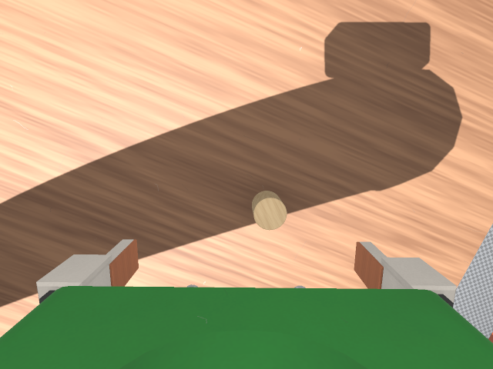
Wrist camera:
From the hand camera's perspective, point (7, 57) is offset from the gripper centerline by 4.7 inches up.
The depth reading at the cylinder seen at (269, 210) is 9.2 inches.
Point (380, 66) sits 8.4 inches from the gripper's fingertips.
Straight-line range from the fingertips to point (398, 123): 8.1 inches.
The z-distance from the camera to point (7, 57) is 9.4 inches.
